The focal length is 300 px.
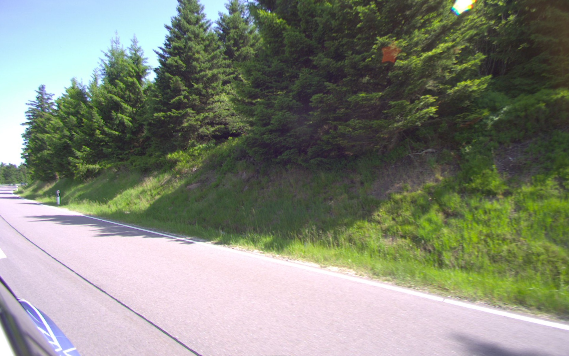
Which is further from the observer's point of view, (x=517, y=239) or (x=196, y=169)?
(x=196, y=169)

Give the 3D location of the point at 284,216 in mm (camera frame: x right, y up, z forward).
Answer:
(129, -1219, 9344)

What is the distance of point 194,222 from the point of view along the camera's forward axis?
1173 cm

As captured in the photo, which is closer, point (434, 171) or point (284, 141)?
point (434, 171)

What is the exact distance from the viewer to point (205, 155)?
53.6ft

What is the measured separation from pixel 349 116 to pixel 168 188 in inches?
454

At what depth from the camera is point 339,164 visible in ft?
32.9

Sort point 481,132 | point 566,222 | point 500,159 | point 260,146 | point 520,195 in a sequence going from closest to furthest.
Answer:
point 566,222, point 520,195, point 500,159, point 481,132, point 260,146

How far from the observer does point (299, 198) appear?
980cm

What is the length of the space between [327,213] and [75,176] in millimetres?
28818

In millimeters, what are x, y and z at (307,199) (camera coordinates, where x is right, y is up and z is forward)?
(877, -717, 9585)

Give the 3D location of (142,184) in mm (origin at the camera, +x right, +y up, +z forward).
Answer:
(-8914, -505, 19203)

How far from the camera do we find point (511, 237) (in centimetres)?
551

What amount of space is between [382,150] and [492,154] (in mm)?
2703

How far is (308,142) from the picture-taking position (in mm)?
10377

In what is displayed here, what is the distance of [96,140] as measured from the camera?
29.0 metres

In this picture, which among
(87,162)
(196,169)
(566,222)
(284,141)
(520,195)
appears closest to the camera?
(566,222)

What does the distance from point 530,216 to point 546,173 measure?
125 cm

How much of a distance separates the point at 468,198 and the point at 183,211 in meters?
10.7

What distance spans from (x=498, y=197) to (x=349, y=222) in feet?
10.7

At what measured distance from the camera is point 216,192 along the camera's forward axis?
12.8m

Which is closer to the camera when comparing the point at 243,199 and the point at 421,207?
the point at 421,207

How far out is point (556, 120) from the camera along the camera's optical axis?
6916 millimetres
